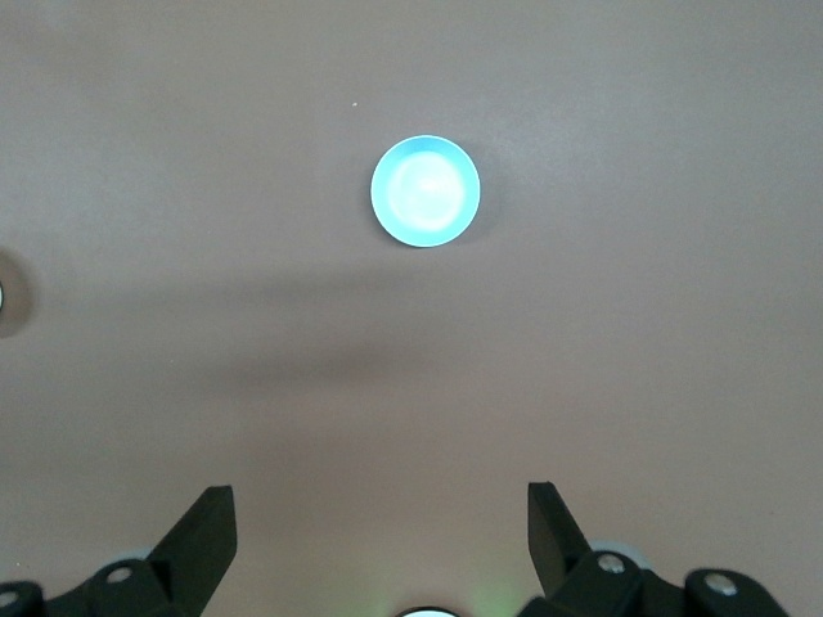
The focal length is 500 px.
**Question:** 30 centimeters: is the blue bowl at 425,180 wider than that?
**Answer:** nope

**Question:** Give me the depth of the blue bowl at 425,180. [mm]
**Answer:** 575 millimeters

